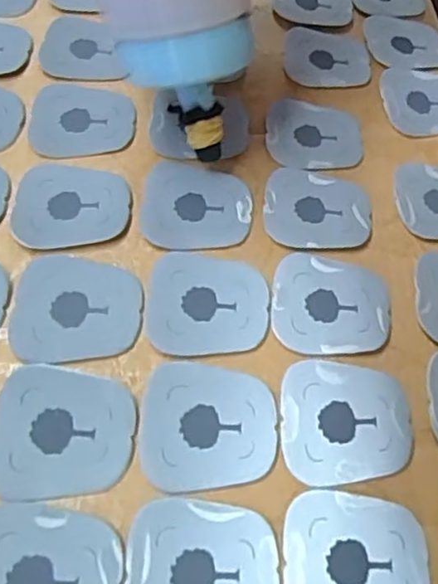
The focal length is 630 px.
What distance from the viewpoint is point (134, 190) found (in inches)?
8.80

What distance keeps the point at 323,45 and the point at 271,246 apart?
0.108 m

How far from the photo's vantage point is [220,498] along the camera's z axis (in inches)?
7.37

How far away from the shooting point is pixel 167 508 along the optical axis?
184 mm

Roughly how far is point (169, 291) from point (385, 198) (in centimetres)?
9.1

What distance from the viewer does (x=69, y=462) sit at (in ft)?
0.612

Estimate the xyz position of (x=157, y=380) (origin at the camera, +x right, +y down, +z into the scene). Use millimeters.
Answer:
(-18, 24, 195)

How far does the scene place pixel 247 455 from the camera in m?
0.192

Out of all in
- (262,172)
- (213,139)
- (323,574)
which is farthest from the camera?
(262,172)

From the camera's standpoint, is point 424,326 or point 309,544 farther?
point 424,326

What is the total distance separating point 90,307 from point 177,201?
4.8cm

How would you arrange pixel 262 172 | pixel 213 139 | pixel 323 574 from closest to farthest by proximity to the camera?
pixel 323 574
pixel 213 139
pixel 262 172

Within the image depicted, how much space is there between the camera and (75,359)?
19.8 centimetres

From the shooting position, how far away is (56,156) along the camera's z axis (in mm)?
228

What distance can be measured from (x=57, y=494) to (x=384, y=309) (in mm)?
112

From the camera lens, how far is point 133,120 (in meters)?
0.236

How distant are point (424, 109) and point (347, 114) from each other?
3.7 centimetres

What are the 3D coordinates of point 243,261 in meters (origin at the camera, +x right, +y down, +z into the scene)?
(0.008, -0.011, 0.216)

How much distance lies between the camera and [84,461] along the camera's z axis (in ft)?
0.614

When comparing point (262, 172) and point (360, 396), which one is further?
point (262, 172)

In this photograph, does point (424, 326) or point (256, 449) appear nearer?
point (256, 449)

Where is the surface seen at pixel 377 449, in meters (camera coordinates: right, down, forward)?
(0.047, 0.044, 0.197)
